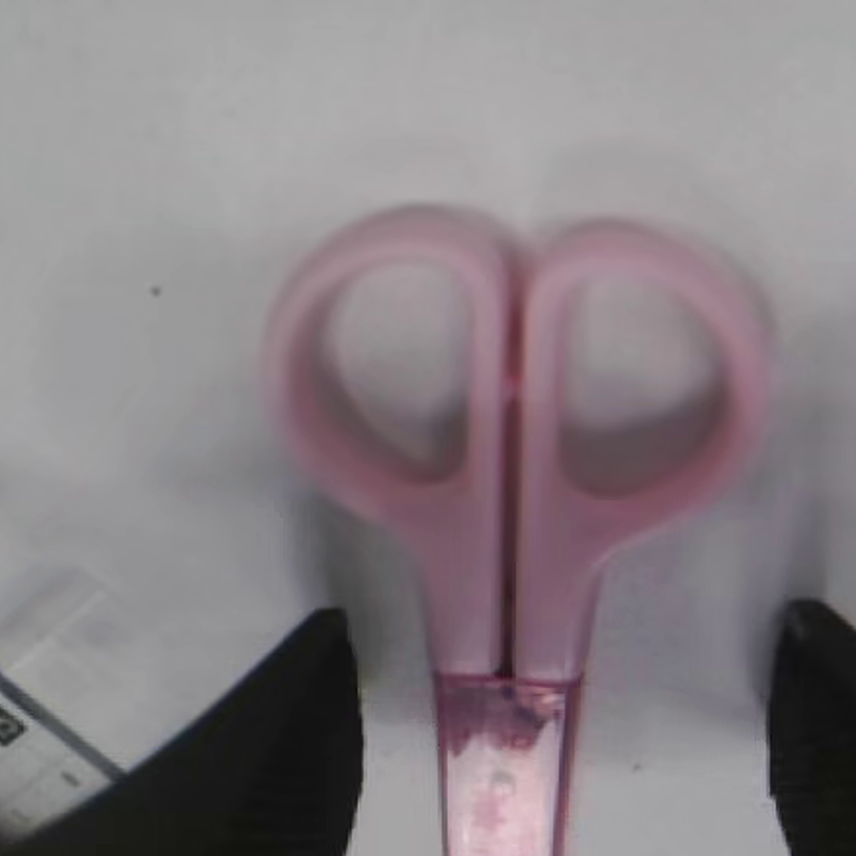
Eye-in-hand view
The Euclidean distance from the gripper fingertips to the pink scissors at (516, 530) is 1.7 cm.
